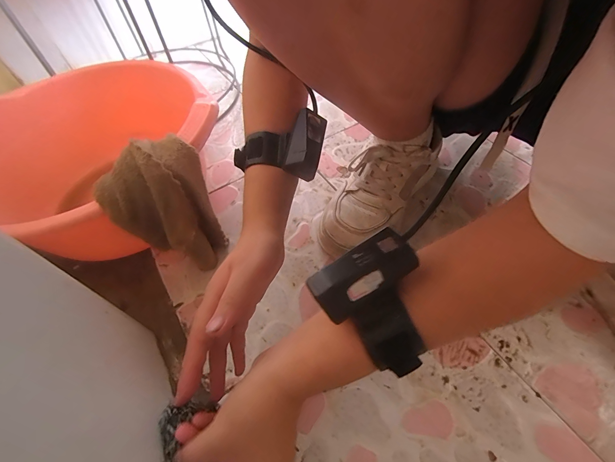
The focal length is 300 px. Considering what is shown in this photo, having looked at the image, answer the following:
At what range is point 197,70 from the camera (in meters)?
0.788

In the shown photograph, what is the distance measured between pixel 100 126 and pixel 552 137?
60.4cm

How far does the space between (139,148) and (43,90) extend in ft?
1.008

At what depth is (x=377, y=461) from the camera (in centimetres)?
28.6

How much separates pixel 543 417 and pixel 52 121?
0.748 m

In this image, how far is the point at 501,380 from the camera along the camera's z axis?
1.049ft

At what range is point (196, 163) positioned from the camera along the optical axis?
340 millimetres

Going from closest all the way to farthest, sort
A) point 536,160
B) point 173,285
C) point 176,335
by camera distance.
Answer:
point 536,160 < point 176,335 < point 173,285

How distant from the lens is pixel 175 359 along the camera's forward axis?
0.353 m

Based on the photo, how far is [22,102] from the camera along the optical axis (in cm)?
44.7

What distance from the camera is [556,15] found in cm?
26.6

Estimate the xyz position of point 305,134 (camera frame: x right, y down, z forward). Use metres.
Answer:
(-0.002, -0.094, 0.288)

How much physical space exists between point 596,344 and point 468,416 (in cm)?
17.7

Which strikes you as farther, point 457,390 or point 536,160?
point 457,390

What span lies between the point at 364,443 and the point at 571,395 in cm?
22.4

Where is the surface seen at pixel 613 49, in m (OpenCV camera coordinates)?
(0.141, -0.084, 0.137)

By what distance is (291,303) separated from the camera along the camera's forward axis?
0.385 meters

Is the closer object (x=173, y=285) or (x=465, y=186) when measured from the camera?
(x=173, y=285)

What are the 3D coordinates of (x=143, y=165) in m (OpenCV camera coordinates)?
(-0.165, -0.066, 0.299)

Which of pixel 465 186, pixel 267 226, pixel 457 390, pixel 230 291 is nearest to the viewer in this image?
pixel 230 291

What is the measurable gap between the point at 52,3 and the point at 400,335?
3.285 feet

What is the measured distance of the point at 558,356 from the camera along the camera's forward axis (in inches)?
13.00

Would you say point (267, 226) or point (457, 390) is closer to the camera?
point (267, 226)
